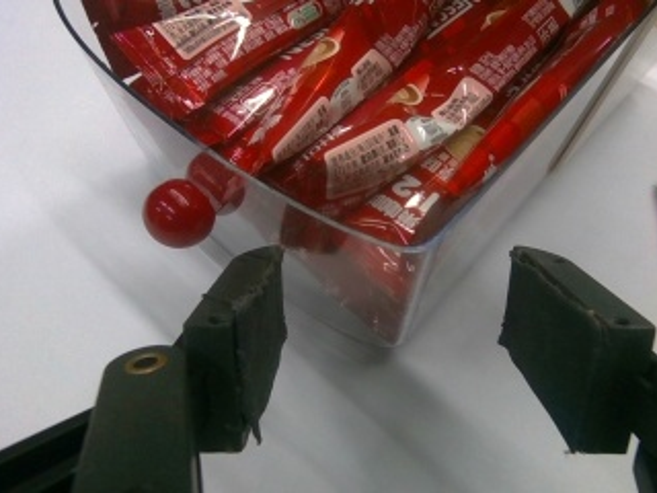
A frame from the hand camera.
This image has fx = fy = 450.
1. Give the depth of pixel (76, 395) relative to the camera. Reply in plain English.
0.120 metres.
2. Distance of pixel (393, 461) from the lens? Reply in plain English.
Pixel (393, 461) sits about 0.116 metres away.
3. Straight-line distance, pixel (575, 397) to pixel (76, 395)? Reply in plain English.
0.118 metres
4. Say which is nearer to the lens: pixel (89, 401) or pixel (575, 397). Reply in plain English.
Should be pixel (575, 397).
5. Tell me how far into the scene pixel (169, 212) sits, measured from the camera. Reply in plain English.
0.112 metres.
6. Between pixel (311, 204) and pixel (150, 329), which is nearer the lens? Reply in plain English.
Pretty sure it's pixel (311, 204).
